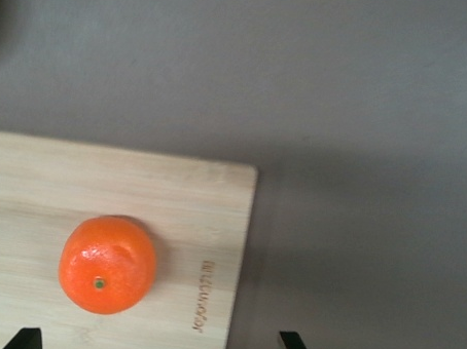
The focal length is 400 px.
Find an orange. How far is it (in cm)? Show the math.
Position in the image: (106, 265)
Edges: (107, 216), (107, 314)
Size in the image = 314 - 216 = 98 px
True size ≈ 7.6 cm
Distance from the camera = focal length * true size / size in the image = 400 * 7.6 / 98 = 31.0 cm
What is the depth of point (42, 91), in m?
0.322
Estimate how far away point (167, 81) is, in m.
0.316
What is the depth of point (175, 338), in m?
0.362
